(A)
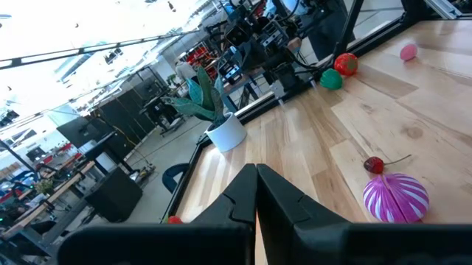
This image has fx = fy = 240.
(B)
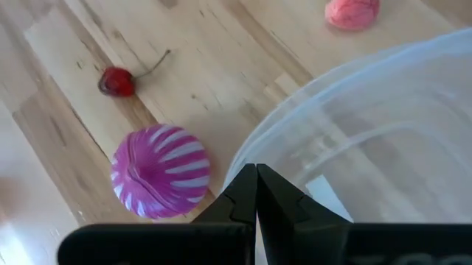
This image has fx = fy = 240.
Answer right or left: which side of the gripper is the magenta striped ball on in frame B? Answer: left
